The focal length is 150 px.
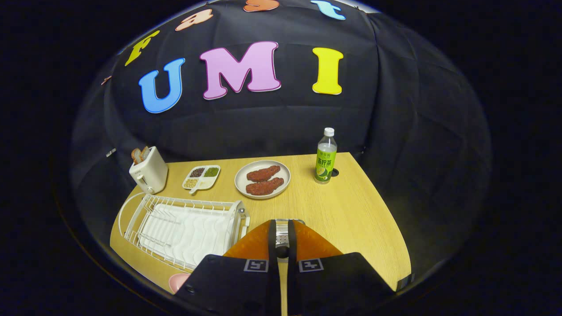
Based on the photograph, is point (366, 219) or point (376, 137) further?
point (376, 137)

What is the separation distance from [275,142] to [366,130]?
545 millimetres

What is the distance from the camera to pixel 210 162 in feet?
2.092

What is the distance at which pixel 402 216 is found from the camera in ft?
1.843

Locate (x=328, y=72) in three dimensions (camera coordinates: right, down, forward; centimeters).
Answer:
(21.6, -46.3, 53.8)

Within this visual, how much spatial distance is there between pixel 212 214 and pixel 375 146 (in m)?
0.905

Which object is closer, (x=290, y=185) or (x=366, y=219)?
(x=366, y=219)

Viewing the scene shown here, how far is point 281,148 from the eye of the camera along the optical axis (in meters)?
0.732

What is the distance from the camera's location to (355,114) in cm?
67.9

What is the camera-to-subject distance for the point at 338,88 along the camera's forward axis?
1.944ft

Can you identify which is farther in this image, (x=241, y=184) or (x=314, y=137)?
(x=314, y=137)

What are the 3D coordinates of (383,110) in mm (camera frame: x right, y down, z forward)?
(566, -313, 625)

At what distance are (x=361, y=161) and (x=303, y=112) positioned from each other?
22.39 inches

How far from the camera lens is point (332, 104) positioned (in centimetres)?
63.7

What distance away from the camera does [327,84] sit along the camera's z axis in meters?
0.578

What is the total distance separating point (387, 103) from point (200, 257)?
3.479ft

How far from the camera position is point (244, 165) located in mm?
603
